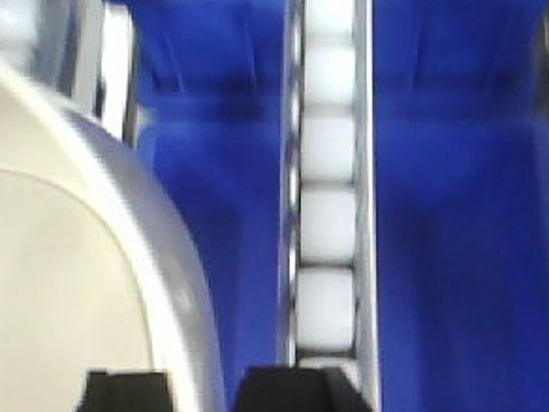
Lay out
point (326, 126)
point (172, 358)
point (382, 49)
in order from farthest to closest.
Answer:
point (382, 49), point (326, 126), point (172, 358)

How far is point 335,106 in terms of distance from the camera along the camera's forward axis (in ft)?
1.289

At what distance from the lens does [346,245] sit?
1.213ft

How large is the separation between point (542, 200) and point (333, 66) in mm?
427

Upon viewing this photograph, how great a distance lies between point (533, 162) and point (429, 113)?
97 millimetres

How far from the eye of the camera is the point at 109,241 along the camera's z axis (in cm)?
17.3

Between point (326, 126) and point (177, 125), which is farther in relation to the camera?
point (177, 125)

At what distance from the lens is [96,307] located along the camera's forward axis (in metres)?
0.173

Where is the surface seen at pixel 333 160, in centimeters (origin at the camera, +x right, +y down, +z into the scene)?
(2.4, -1.9, 38.4)

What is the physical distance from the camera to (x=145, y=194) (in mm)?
128

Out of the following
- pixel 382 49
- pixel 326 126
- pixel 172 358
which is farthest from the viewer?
pixel 382 49

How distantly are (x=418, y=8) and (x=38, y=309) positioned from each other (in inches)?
24.25

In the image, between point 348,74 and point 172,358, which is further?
point 348,74

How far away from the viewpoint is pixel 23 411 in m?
0.174

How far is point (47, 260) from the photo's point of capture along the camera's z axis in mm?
174

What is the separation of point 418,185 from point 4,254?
750 mm

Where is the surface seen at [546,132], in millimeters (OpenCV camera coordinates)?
(230, -63, 811)

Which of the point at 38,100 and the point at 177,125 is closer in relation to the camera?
the point at 38,100

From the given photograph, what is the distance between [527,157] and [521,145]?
1.4 centimetres

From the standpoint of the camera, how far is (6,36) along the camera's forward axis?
420mm

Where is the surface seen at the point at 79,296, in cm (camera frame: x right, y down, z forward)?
(-3.7, 1.7, 17.4)

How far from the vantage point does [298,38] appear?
408 mm

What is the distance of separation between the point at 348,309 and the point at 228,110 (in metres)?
0.507
